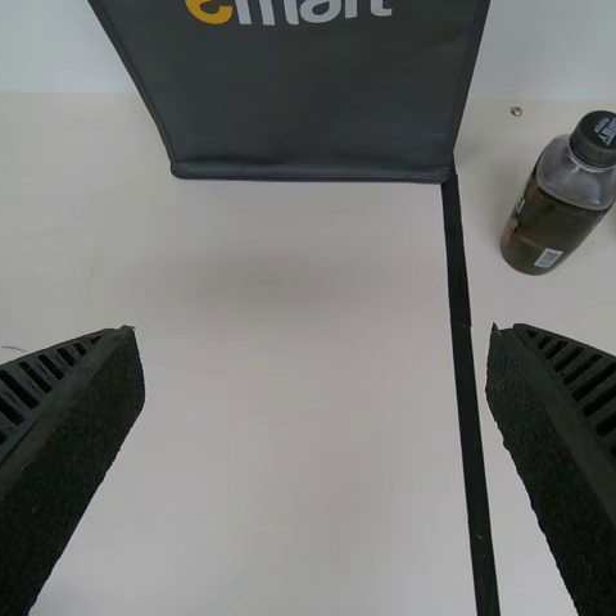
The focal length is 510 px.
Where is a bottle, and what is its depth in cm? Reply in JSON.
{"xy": [574, 185], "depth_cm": 38.3}
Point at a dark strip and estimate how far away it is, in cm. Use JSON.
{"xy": [485, 583], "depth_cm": 38.2}
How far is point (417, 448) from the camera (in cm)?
42.4
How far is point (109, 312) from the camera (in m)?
0.473
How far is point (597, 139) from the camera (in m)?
0.354
